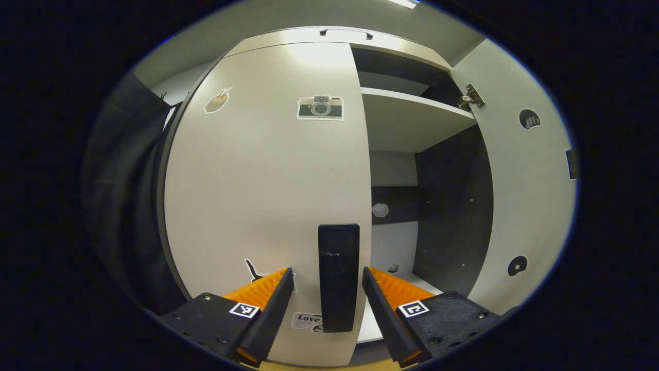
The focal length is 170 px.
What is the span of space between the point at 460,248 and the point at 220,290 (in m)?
0.45

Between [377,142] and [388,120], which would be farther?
[377,142]

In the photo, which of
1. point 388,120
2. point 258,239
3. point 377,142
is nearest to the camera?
point 258,239

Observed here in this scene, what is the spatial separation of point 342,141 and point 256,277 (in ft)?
0.62

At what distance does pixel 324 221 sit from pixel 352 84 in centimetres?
19.0

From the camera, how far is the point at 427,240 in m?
0.40

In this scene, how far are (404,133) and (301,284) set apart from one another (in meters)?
0.36

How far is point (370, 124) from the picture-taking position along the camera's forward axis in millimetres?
281

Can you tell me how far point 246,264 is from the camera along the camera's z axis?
14.2 centimetres

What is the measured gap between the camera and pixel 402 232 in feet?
1.49

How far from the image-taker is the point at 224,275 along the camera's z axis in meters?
0.14

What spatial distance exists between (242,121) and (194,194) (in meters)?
0.11

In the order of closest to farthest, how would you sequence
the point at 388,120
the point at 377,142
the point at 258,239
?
the point at 258,239, the point at 388,120, the point at 377,142

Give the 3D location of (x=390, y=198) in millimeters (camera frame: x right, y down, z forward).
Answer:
(178, 36, 446)

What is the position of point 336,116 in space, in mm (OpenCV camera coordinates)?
(10, -88, 164)

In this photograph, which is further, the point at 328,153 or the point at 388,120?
the point at 388,120

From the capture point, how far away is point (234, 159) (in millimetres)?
151

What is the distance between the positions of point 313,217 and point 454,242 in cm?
35.7

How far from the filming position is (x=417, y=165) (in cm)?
45.1

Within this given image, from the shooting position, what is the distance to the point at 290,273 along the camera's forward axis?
0.445ft

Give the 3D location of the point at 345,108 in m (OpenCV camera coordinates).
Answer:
(0.020, -0.101, 0.166)

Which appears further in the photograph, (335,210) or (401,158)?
(401,158)

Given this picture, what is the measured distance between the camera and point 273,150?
0.15m
